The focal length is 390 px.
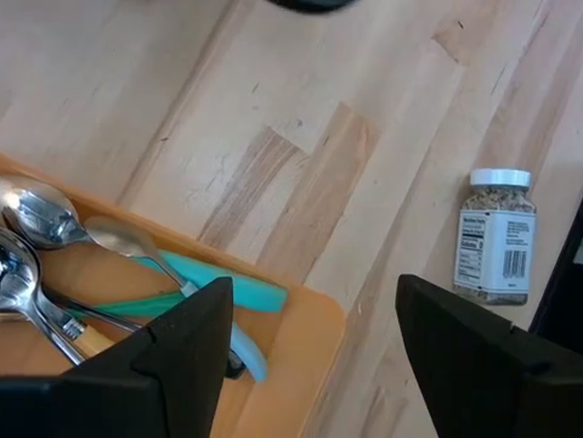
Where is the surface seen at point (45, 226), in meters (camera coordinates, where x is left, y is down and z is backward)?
(0.138, 0.004, -0.215)

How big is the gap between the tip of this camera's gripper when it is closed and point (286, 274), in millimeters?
178

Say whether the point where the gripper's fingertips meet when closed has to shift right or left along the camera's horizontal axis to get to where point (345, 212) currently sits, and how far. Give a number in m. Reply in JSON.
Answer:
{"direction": "right", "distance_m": 0.034}

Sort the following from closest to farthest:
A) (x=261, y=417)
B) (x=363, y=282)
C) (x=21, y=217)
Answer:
(x=21, y=217) → (x=261, y=417) → (x=363, y=282)

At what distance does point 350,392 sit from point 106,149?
0.823 feet

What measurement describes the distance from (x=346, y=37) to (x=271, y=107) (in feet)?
0.272

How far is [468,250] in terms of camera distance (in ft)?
1.059

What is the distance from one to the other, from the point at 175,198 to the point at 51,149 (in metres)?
0.077

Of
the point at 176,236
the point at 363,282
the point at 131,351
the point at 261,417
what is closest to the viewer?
the point at 131,351

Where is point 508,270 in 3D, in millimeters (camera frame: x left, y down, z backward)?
(-167, 40, -307)

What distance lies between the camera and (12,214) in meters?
0.213

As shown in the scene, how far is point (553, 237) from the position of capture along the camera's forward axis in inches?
15.20

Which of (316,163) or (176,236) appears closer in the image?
(176,236)

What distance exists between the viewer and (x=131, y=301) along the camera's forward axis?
24.5 centimetres

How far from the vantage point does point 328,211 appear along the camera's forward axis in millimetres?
297

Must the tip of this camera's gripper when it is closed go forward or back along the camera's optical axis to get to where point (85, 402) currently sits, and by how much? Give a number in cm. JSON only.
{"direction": "back", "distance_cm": 7.1}

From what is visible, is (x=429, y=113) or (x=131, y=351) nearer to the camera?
(x=131, y=351)

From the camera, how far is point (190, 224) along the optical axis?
26.0 cm

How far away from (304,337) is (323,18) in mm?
235

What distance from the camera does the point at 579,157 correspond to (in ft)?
1.298

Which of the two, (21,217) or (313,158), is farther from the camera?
(313,158)

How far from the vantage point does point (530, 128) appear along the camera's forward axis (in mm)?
369

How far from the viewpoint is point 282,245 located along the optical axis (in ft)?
0.931

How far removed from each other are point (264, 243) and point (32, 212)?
143 mm

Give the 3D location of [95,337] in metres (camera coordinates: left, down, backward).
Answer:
(0.117, 0.070, -0.229)

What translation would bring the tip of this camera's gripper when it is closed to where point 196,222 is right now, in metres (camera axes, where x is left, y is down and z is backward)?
(0.071, -0.018, -0.151)

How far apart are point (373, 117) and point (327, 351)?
183 mm
